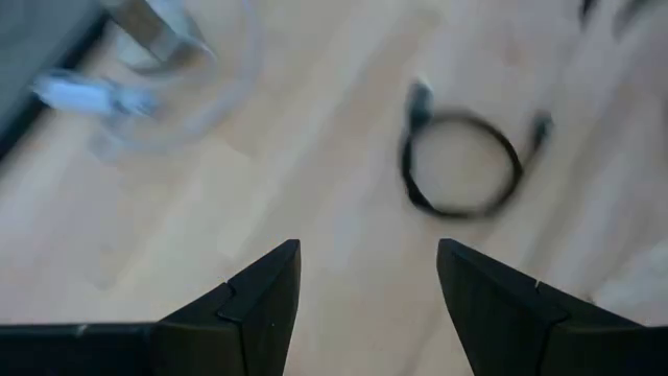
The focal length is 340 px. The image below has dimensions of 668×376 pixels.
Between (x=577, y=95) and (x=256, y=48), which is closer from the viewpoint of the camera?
(x=577, y=95)

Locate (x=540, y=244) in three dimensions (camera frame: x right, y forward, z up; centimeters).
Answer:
(18.6, 30.7, -4.9)

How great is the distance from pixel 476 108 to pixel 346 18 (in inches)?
7.05

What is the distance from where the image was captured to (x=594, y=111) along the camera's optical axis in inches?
13.03

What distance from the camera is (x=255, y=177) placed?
0.353m

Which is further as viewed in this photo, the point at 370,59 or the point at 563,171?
the point at 370,59

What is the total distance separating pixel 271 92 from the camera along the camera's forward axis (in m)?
0.373

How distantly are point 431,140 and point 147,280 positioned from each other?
320 mm

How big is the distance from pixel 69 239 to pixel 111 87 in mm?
172

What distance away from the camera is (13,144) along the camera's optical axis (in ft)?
1.275

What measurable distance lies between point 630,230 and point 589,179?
0.056 metres

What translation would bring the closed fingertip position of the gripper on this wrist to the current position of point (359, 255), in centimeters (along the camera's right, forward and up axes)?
(1.2, 21.3, -4.2)

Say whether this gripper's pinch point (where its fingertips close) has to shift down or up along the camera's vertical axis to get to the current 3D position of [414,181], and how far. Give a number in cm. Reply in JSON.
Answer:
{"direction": "up", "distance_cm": 2.9}

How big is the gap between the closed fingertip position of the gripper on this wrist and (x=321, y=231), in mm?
225

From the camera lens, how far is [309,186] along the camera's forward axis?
34.4 cm

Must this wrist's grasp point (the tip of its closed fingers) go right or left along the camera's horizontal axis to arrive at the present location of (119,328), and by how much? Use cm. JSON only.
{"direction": "left", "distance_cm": 3.4}

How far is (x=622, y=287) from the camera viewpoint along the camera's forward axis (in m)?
0.292

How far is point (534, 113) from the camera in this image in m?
0.337

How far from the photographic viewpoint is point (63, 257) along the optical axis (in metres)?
0.355

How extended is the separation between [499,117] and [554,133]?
5.4 cm

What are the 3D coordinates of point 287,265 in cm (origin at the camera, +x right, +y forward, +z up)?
(-1.2, 8.6, -1.9)

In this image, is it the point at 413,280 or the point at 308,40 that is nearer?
the point at 413,280

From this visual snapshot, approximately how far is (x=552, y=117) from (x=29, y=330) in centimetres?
39.8

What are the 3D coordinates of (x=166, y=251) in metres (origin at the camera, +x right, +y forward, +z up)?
(-0.174, 0.344, -0.061)

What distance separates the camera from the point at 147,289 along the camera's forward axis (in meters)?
0.337
